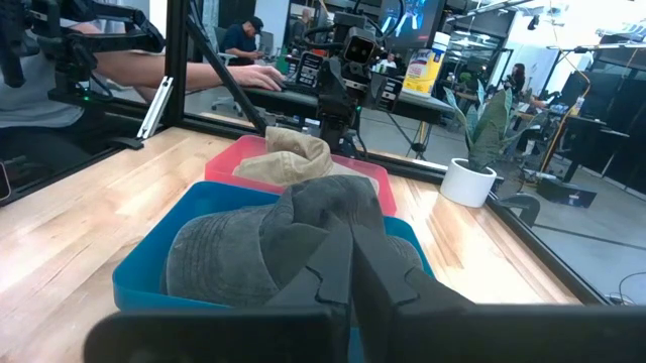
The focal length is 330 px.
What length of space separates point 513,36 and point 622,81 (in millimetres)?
1272

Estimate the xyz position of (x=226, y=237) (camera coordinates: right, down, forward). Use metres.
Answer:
(-0.066, 0.038, 0.229)

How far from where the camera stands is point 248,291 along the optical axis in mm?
210

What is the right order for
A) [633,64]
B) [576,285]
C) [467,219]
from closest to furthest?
[576,285] < [467,219] < [633,64]

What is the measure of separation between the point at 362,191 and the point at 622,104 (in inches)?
186.35

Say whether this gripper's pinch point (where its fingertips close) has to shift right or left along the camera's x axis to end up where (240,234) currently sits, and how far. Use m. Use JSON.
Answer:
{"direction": "left", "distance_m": 0.067}

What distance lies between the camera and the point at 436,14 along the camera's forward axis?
97.9 centimetres

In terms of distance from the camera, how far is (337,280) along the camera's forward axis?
0.067m

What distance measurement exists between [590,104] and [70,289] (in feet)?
16.209

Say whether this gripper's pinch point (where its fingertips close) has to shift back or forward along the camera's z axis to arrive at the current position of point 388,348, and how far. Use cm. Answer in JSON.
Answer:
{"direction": "back", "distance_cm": 4.3}

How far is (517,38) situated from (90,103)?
4.817 metres

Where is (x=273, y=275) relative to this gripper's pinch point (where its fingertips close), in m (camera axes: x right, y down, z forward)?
(-0.042, 0.042, 0.104)

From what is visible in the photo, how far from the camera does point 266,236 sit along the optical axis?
0.226m

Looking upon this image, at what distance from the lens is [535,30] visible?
402.6 centimetres

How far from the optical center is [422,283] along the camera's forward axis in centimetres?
6.6

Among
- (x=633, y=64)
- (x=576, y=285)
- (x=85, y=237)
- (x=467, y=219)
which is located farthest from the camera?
(x=633, y=64)

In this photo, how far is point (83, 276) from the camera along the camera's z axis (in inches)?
11.95

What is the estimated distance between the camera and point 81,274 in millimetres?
306

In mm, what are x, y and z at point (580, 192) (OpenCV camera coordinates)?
(2872, 99, 3573)

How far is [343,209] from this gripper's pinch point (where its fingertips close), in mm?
176

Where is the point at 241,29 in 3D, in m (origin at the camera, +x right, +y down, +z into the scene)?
(-0.866, -1.672, 3.538)

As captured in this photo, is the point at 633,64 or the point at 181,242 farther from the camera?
the point at 633,64

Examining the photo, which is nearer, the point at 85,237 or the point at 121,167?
the point at 85,237

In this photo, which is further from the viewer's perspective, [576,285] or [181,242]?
[576,285]

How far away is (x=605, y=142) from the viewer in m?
3.608

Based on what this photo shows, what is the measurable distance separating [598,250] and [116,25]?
3598mm

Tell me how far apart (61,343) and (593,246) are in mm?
3634
